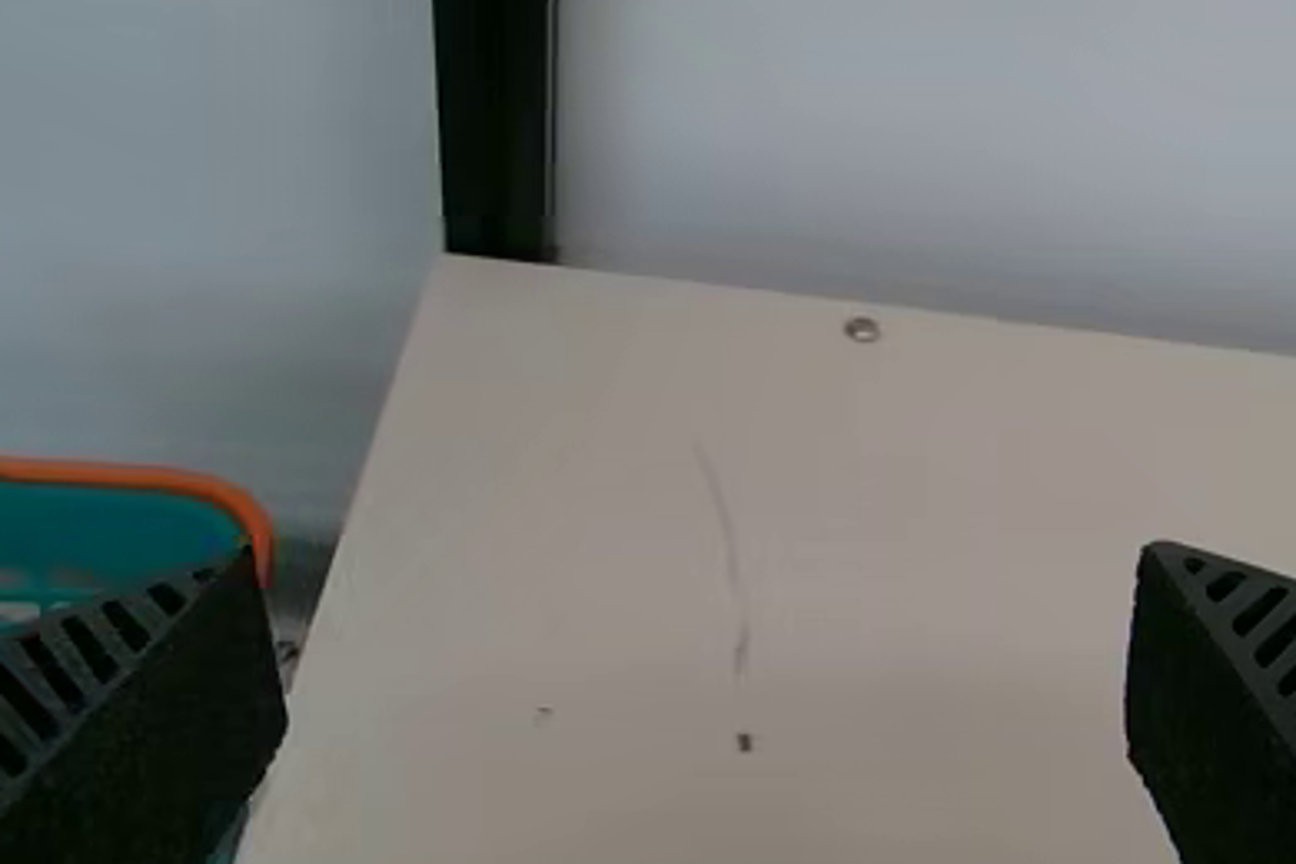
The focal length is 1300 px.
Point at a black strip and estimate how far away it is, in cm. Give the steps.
Location: (506, 64)
Endpoints: (436, 26), (553, 26)
Span in pixels = 553 - 436 = 117 px
Actual span ≈ 4.0 cm
Depth = focal length × actual span / span in pixels = 1300 × 4.0 / 117 = 44.4 cm
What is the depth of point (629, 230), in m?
0.557
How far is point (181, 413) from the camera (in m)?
0.629
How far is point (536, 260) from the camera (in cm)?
52.7
